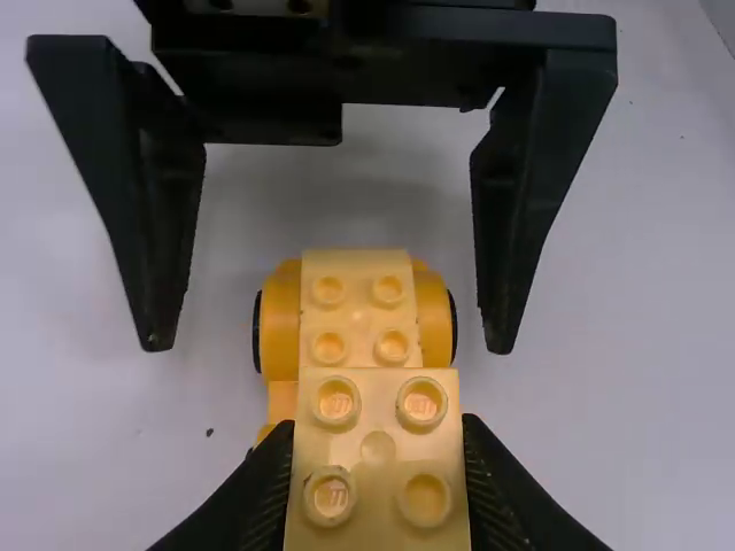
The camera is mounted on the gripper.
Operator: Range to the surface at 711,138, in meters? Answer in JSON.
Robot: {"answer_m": 0.228}
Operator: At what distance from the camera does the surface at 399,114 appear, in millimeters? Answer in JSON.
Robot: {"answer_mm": 214}
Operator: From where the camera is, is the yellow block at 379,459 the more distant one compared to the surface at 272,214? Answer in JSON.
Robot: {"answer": false}
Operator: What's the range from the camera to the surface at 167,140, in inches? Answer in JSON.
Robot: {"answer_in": 5.0}
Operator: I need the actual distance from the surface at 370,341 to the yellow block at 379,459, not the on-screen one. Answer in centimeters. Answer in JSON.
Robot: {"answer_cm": 3.9}
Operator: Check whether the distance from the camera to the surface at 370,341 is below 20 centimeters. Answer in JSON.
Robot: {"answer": true}
